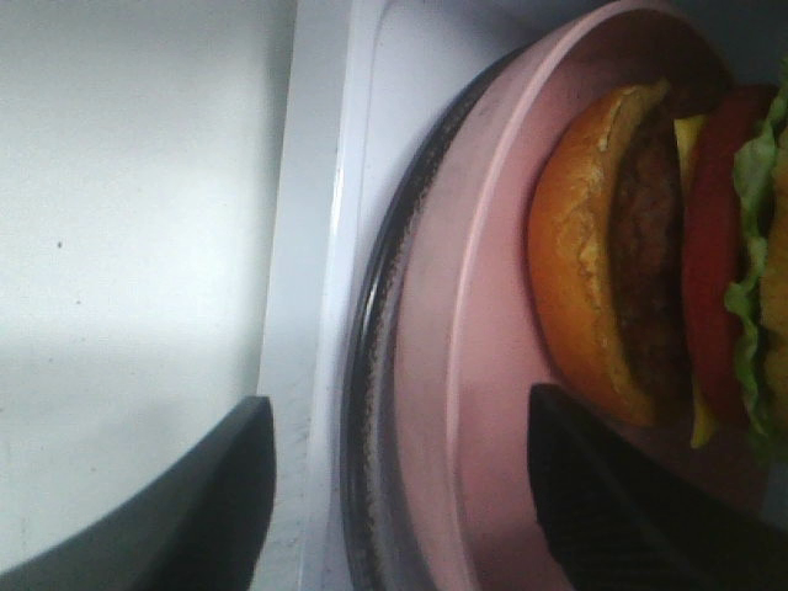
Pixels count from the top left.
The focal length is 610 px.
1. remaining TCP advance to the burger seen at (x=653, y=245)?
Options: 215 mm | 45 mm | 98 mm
45 mm
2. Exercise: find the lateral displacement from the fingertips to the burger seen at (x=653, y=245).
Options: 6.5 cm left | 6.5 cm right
6.5 cm right
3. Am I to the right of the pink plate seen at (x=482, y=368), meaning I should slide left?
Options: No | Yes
No
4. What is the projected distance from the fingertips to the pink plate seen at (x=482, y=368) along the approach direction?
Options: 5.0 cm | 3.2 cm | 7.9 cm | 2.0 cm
5.0 cm
